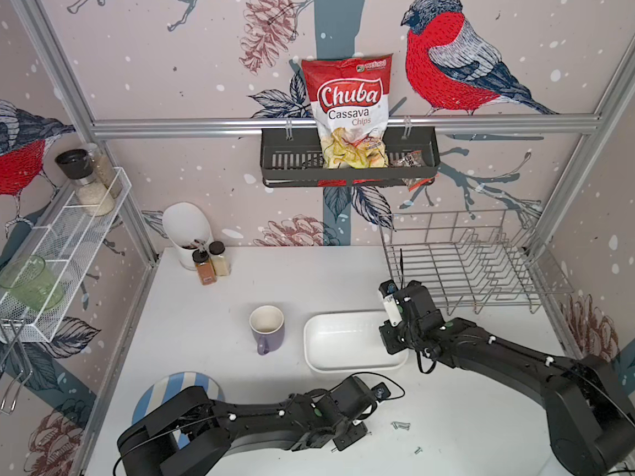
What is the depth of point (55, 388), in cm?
85.5
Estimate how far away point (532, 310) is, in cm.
108.3
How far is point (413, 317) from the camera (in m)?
0.74
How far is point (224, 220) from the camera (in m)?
1.18
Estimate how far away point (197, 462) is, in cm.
44.3
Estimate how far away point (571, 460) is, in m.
0.49
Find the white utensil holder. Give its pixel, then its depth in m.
(189, 227), 1.129 m
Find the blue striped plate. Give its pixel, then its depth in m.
(166, 388), 0.950 m
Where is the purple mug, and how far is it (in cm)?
(266, 322), 98.8 cm
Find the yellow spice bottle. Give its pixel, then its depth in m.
(222, 266), 1.147 m
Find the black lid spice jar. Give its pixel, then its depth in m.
(77, 165), 0.799 m
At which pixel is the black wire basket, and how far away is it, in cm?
(288, 159), 95.2 cm
